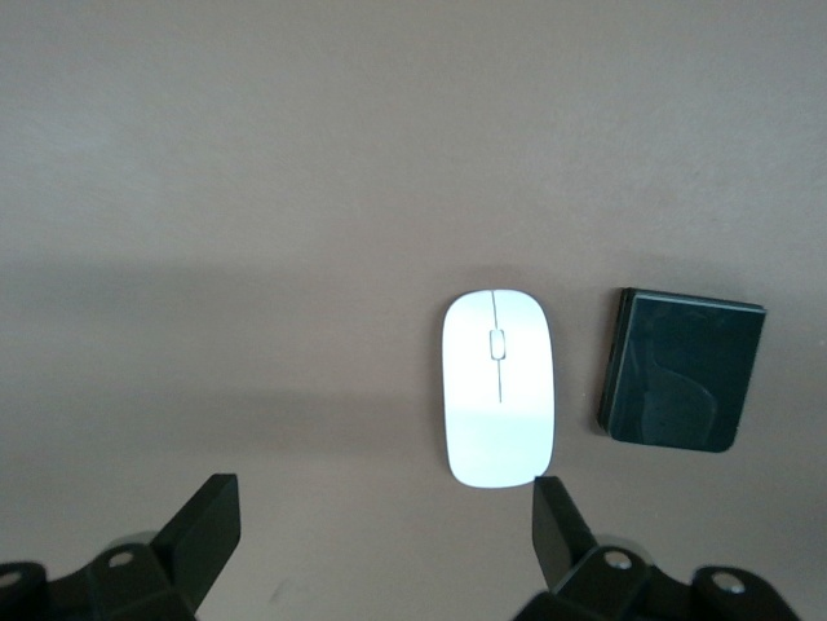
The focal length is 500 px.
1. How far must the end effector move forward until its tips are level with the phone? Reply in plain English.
About 10.9 cm.
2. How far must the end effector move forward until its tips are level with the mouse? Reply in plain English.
About 9.6 cm.
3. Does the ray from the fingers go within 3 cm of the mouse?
no
